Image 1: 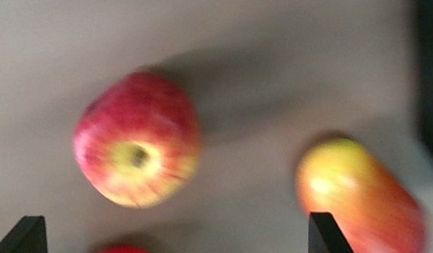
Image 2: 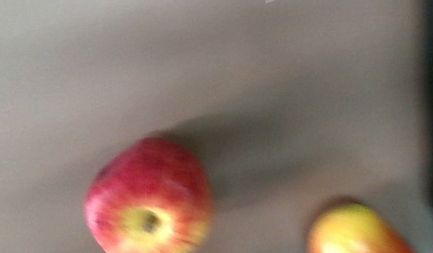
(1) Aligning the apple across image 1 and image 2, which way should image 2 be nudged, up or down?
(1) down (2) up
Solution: 2
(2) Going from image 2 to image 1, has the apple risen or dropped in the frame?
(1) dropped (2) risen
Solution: 2
